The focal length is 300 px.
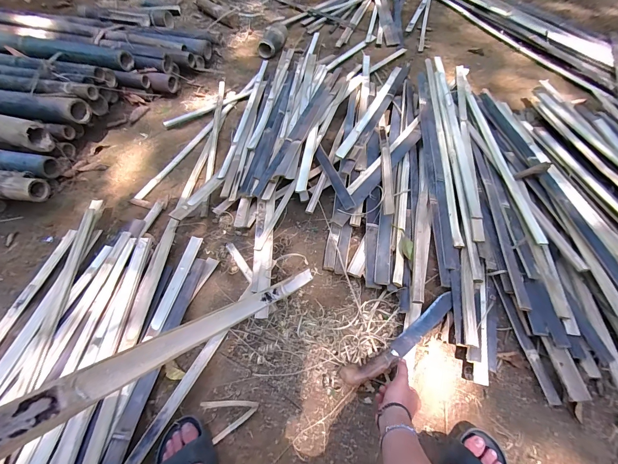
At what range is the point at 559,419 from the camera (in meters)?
0.616

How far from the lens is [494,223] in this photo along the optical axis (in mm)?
811

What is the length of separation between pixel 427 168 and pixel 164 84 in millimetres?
1185

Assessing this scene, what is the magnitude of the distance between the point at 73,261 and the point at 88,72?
790 millimetres

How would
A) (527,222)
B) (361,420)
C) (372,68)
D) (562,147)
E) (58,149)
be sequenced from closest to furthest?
(361,420)
(527,222)
(562,147)
(58,149)
(372,68)

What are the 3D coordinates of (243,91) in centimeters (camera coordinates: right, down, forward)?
(-30.5, -64.9, 140.1)

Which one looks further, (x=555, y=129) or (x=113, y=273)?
(x=555, y=129)

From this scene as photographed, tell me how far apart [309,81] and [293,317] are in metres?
1.071

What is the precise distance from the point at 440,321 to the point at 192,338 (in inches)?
22.67

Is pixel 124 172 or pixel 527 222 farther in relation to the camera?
pixel 124 172

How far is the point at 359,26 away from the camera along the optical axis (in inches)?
68.09

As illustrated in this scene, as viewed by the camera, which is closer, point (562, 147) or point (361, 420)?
point (361, 420)

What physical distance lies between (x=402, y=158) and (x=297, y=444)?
844 mm

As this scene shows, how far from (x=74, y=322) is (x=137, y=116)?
3.024 ft

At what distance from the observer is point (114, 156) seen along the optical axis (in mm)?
1183

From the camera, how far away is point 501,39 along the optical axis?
1.616 m

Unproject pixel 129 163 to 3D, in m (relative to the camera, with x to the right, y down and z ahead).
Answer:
(-0.690, -0.265, 1.164)

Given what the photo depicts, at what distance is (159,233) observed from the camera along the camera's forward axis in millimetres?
941

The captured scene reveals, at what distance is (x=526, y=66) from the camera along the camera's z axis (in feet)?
4.785

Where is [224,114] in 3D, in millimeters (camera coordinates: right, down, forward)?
(-362, -503, 1301)

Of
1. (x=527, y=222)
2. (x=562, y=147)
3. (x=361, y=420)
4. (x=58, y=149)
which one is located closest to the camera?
(x=361, y=420)

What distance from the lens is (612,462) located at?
1.894ft

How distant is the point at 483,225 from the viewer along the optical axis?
2.668 ft
